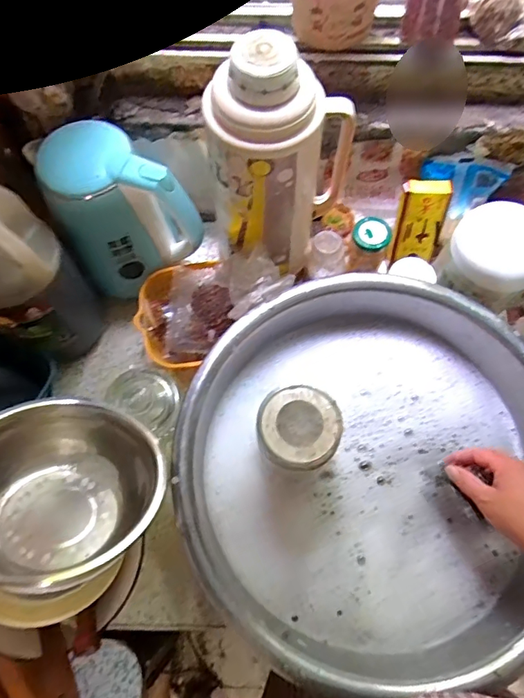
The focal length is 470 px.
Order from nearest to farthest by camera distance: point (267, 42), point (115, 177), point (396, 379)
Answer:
point (267, 42), point (115, 177), point (396, 379)

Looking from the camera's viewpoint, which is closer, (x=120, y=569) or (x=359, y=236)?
(x=120, y=569)

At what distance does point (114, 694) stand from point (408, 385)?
18.74 inches

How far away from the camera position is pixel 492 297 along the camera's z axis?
55.7 cm

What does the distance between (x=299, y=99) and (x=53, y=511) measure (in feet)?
1.534

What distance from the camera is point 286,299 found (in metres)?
0.536

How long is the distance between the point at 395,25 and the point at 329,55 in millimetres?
99

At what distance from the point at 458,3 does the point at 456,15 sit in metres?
0.011

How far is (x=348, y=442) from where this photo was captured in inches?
21.52

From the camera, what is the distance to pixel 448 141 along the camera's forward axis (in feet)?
1.945

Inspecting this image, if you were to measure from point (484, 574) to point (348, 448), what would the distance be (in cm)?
19.2

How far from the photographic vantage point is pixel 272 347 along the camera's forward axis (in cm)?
56.9

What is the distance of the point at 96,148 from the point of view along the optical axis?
1.687 ft

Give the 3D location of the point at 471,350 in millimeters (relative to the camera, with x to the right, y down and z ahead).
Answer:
(257, 2, 581)

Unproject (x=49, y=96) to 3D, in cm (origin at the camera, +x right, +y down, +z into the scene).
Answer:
(-24.5, -29.1, 54.4)

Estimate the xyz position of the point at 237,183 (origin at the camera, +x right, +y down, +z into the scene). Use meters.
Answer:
(-0.025, -0.171, 0.486)

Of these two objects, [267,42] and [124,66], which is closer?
[267,42]

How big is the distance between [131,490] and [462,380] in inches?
15.72

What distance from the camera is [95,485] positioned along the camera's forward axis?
50.2 cm

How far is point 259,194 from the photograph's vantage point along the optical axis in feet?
1.618

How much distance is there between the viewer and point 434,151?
1.987 ft

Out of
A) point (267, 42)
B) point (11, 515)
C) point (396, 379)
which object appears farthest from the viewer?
point (396, 379)

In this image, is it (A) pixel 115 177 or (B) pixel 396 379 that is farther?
(B) pixel 396 379
